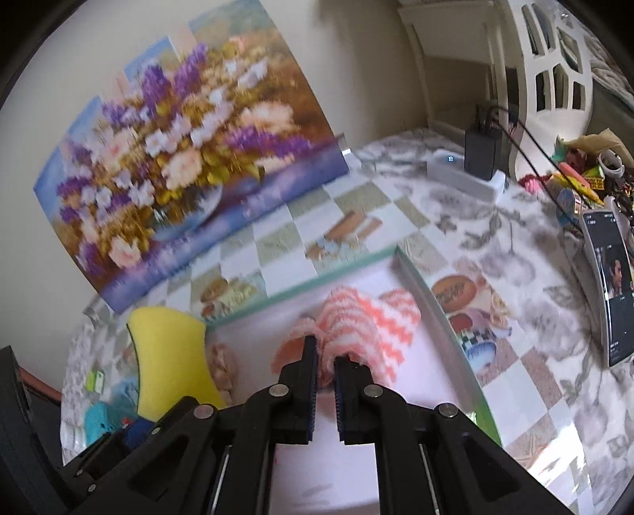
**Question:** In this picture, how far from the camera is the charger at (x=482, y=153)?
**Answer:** approx. 0.214 m

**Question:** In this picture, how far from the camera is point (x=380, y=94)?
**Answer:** approx. 0.376 m

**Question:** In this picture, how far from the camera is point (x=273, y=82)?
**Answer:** approx. 0.276 m

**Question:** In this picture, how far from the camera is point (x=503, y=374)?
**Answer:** approx. 0.154 m

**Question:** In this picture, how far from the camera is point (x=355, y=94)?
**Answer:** approx. 0.369 m

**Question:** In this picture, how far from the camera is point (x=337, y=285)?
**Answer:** approx. 0.252 m

